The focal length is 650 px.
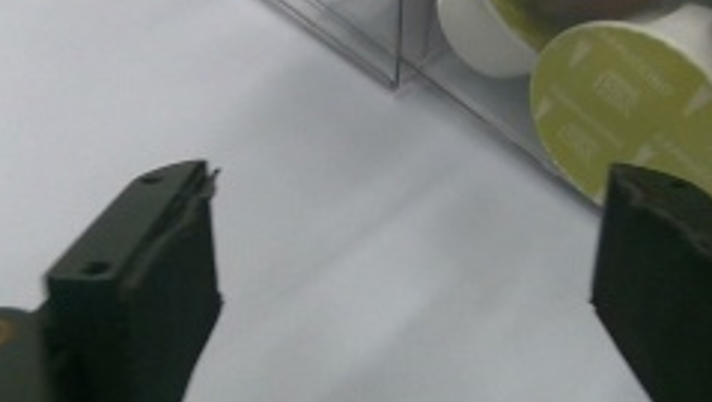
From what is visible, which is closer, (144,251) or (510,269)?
(144,251)

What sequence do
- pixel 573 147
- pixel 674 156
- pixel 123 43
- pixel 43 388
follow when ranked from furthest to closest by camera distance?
pixel 123 43 → pixel 573 147 → pixel 674 156 → pixel 43 388

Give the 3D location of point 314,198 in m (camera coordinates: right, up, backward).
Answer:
(-0.012, 0.001, -0.181)

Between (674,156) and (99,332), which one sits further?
(674,156)

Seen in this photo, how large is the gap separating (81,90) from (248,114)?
5.5 cm

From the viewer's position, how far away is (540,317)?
0.525 feet

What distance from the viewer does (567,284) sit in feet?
0.541

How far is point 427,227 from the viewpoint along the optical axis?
17.5cm

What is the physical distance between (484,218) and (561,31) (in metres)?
0.053

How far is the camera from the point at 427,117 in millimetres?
197

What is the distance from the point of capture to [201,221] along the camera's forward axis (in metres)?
0.097

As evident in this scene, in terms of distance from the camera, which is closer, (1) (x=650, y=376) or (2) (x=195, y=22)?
(1) (x=650, y=376)

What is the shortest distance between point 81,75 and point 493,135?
13.2cm

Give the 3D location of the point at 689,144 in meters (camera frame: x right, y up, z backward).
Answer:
(0.072, 0.012, -0.137)

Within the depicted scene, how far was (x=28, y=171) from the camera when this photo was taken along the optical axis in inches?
7.43

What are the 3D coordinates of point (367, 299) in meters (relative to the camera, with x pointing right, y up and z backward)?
(0.003, -0.025, -0.164)

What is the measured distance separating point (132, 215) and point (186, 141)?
110 millimetres

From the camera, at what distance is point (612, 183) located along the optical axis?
10.1 cm

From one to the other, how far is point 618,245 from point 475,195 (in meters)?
0.083

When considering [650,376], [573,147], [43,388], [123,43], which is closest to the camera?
[43,388]

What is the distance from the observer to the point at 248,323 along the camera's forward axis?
0.528ft

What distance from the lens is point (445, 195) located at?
0.181m

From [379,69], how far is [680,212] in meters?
0.133
